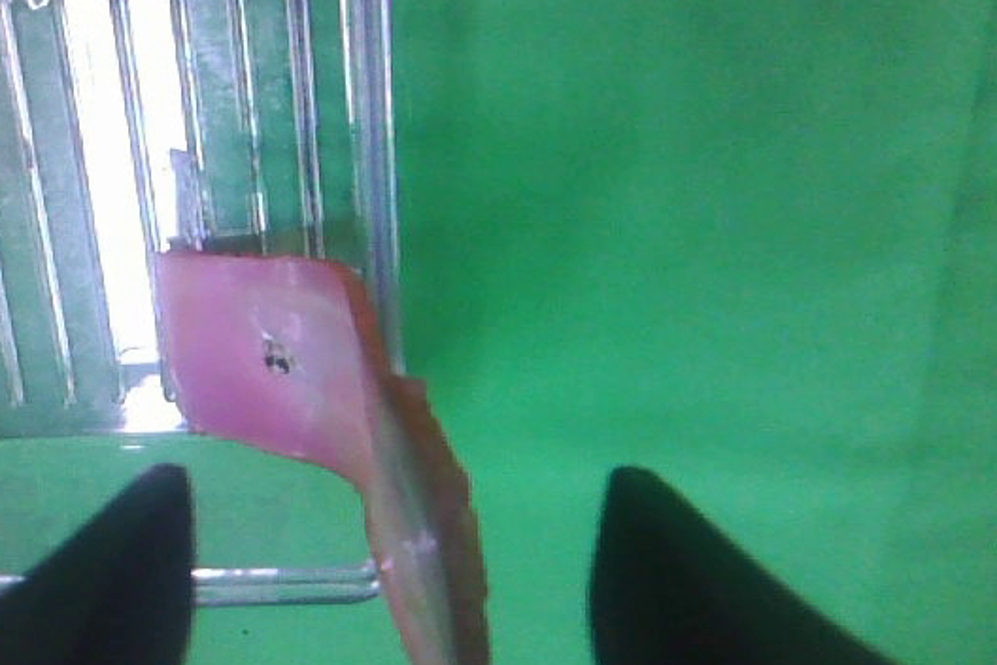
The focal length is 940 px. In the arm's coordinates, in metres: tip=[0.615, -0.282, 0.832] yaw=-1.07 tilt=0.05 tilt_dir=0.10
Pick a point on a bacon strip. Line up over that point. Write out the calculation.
Bacon strip: pixel (304, 373)
Spot straight below the gripper: (382, 325)
Gap right in the picture ≈ -0.015 m
Gap up in the picture ≈ -0.005 m
Picture right, in the arm's axes = (cos(yaw), sin(yaw)) = (cos(-1.07), sin(-1.07)) = (0.480, -0.877)
Picture up, in the arm's axes = (-sin(yaw), cos(yaw)) = (0.877, 0.480)
Move = gap right × picture right + gap up × picture up = -0.015 × (0.480, -0.877) + (-0.005) × (0.877, 0.480) = (-0.012, 0.011) m
Goal = tip + move = (0.615, -0.282) + (-0.012, 0.011) = (0.603, -0.271) m
Length of the move = √((-0.012)² + 0.011²) = 0.016 m
Lined up to begin with (within 0.02 m)? 0.016 < 0.02, so yes
